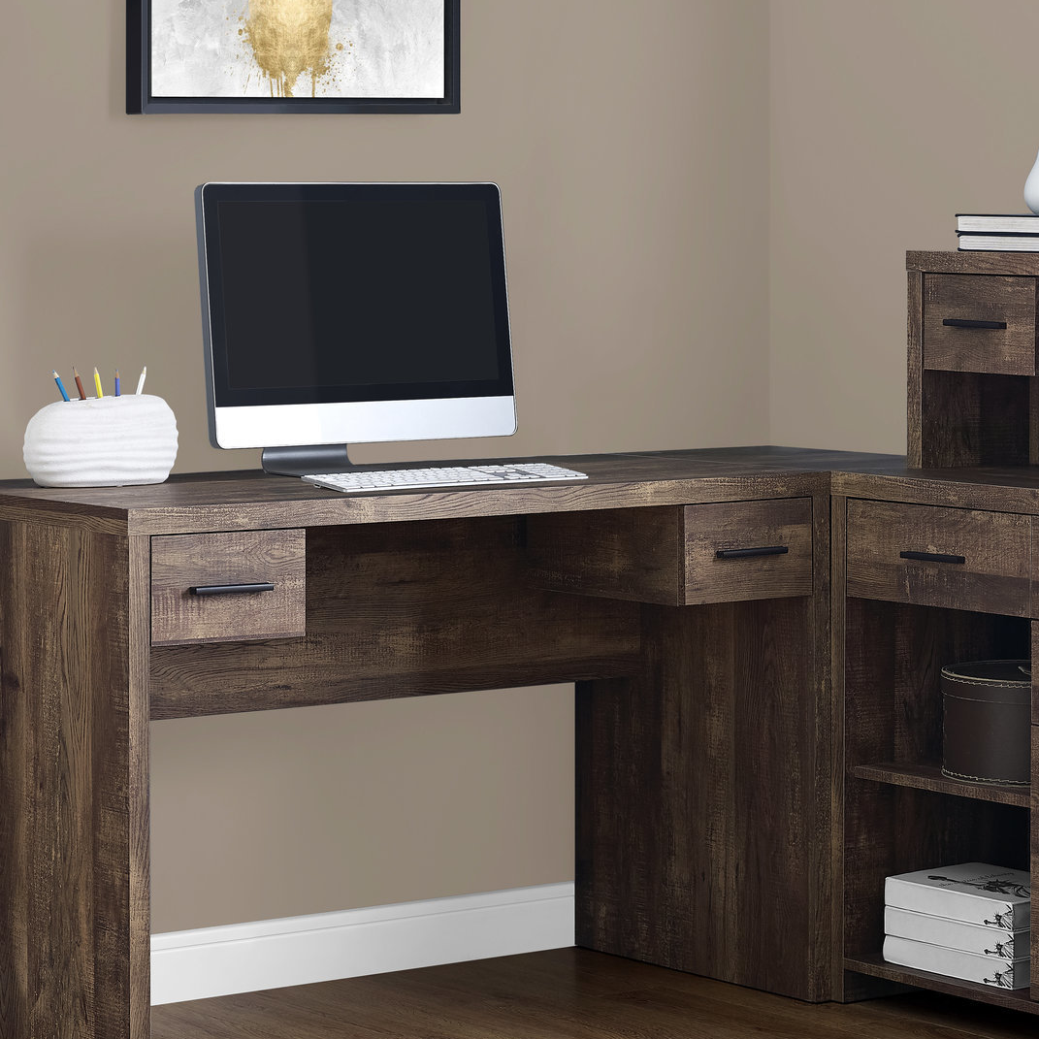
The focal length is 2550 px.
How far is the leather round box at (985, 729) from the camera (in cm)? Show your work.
Opposite edges: (985, 660), (985, 783)
Actual size ≈ 19.4 cm
Size in the image = 783 − 660 = 123 px
Distance from the camera = focal length × actual size ÷ size in the image = 2550 × 19.4 ÷ 123 = 402.2 cm
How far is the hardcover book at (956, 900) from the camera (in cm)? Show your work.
Opposite edges: (886, 878), (1030, 905)
Actual size ≈ 23.6 cm
Size in the image = √((1030 − 886)² + (905 − 878)²) = 147 px
Distance from the camera = focal length × actual size ÷ size in the image = 2550 × 23.6 ÷ 147 = 409.4 cm
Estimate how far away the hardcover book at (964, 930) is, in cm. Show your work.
Opposite edges: (884, 921), (1029, 948)
Actual size ≈ 23.5 cm
Size in the image = √((1029 − 884)² + (948 − 921)²) = 147 px
Distance from the camera = focal length × actual size ÷ size in the image = 2550 × 23.5 ÷ 147 = 407.7 cm
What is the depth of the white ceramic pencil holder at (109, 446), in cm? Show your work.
Opposite edges: (23, 446), (178, 436)
Actual size ≈ 22.7 cm
Size in the image = √((178 − 23)² + (446 − 436)²) = 155 px
Distance from the camera = focal length × actual size ÷ size in the image = 2550 × 22.7 ÷ 155 = 373.5 cm
